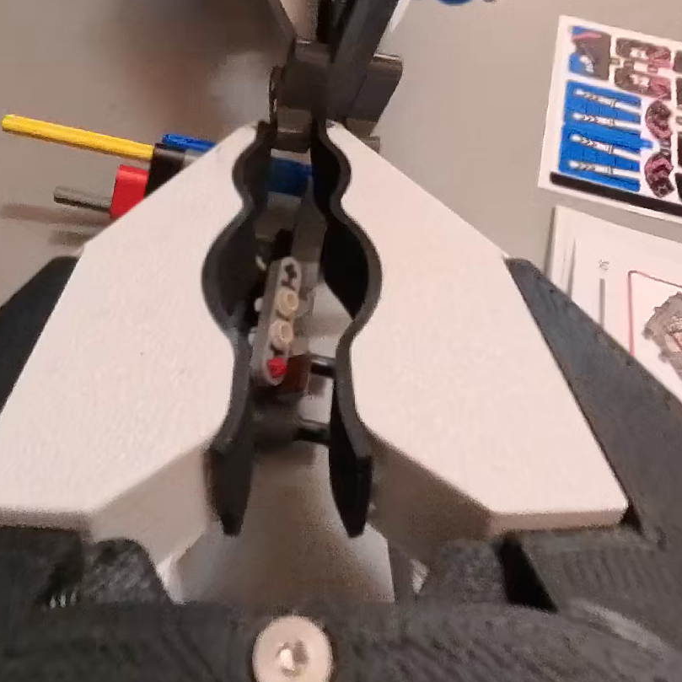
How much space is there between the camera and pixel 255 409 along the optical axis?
0.166 metres

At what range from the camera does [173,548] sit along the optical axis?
79mm

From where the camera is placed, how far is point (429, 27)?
0.226m

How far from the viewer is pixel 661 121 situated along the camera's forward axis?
0.220 meters

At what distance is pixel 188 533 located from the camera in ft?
0.262

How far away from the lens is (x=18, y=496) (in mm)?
67

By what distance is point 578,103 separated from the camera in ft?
0.721
